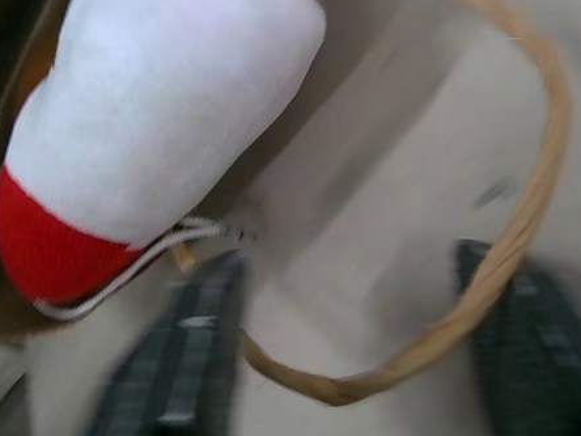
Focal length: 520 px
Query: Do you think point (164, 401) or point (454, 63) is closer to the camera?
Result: point (164, 401)
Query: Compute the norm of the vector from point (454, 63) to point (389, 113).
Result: 1.9cm
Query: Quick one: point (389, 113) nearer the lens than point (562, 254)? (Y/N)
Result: N
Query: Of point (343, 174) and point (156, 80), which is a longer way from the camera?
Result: point (343, 174)
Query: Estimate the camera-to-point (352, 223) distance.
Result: 12.8cm
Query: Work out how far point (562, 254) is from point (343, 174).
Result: 6.0cm
